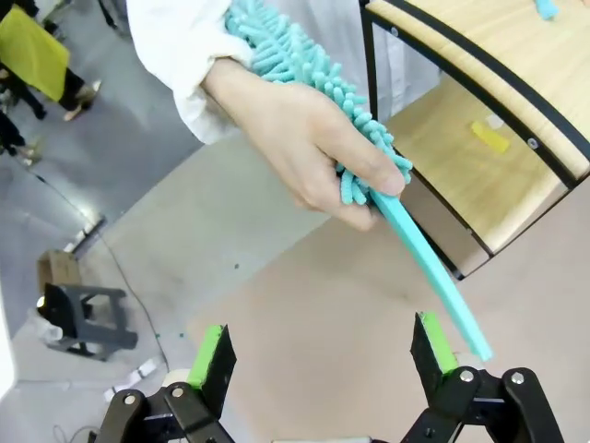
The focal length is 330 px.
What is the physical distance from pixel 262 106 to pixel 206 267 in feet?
4.790

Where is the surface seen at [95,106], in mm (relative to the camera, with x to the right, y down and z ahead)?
(-1661, -982, 2256)

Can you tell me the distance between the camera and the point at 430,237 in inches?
19.15

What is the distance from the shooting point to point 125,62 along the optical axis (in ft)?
7.609

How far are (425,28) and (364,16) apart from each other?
0.193ft

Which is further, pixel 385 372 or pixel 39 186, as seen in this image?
pixel 39 186

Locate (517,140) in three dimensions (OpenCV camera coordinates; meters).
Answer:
(0.264, -0.104, 0.335)

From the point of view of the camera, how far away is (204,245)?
1631mm

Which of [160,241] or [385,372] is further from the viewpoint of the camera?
[160,241]

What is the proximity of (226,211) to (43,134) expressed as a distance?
7.561 ft

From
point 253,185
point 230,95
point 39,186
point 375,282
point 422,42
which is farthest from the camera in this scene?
point 39,186

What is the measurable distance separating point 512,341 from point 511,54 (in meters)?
0.405

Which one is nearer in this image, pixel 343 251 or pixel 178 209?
pixel 343 251

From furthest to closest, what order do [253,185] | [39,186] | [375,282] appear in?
[39,186] → [253,185] → [375,282]

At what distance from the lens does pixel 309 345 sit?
1.566 ft

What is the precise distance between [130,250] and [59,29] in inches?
151.10

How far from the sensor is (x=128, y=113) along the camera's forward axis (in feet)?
6.845

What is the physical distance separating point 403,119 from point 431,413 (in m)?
0.361

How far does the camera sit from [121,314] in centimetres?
153.2

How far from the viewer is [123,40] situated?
2474 mm

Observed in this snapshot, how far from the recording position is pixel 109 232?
1.823 m

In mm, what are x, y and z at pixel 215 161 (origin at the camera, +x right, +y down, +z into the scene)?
(-451, -351, 1747)

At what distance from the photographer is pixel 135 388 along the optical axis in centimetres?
142.4
